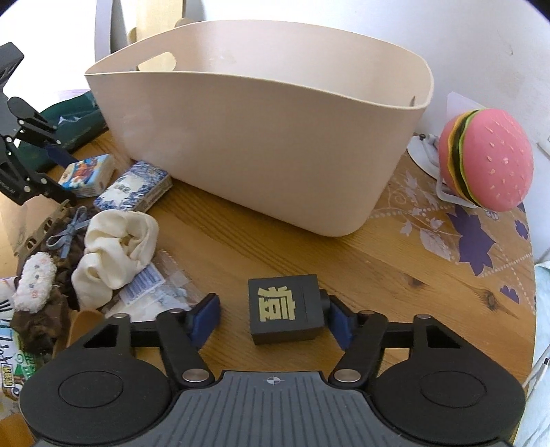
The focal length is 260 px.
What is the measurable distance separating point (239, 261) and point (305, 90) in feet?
0.384

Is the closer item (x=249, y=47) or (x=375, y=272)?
(x=375, y=272)

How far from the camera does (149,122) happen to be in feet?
0.519

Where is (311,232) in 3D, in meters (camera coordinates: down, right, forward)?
(-0.004, 0.024, 0.189)

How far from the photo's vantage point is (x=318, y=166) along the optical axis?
129mm

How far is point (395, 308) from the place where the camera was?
0.527 feet

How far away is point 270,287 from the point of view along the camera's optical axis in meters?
0.137

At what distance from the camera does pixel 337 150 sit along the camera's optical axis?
116 mm

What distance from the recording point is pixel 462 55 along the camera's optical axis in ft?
0.559

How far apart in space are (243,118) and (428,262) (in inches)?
6.74

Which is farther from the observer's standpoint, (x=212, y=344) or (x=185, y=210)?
(x=185, y=210)

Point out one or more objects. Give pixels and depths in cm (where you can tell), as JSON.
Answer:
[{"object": "gold character", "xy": [285, 313], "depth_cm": 12.9}, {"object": "burger plush", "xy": [487, 158]}]

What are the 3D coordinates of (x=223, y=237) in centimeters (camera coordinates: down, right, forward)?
(-0.1, -4.1, 18.4)

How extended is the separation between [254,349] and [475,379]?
123 millimetres

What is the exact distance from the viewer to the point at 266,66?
0.871 feet

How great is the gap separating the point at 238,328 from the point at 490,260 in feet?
0.755

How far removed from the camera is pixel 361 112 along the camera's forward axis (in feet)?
0.307
